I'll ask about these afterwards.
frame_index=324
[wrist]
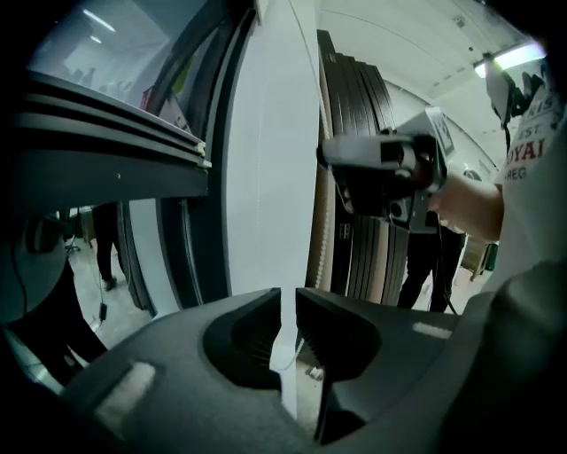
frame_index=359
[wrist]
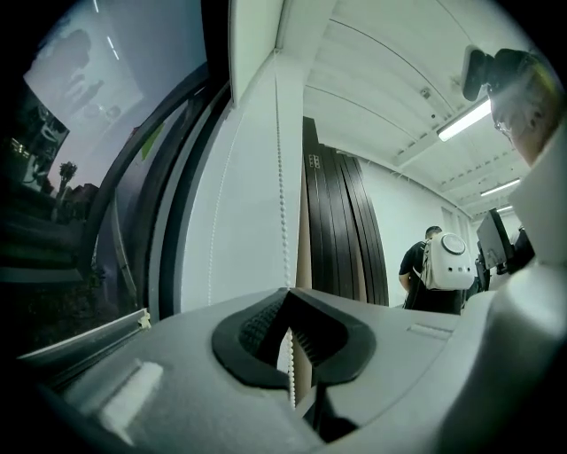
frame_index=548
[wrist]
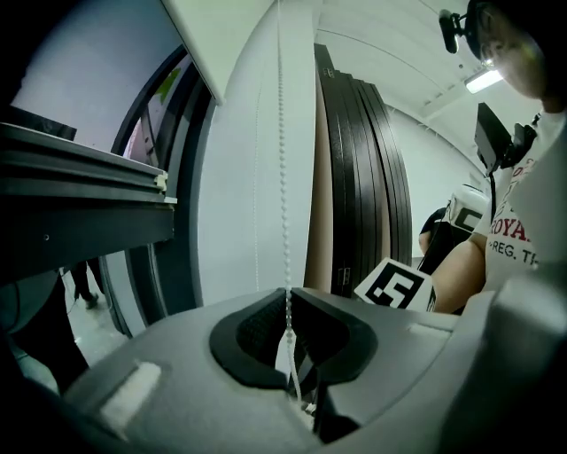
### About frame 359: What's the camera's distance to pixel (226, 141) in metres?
Estimated at 0.31 m.

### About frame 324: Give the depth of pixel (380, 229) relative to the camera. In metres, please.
Approximately 0.53 m.

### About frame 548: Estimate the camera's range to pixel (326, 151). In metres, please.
Roughly 0.32 m from the viewpoint.

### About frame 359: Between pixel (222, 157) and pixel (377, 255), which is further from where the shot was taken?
The farther one is pixel (377, 255).

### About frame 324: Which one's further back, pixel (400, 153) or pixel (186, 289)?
Pixel (186, 289) is more distant.

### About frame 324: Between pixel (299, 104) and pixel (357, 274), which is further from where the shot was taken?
Pixel (357, 274), it's more distant.

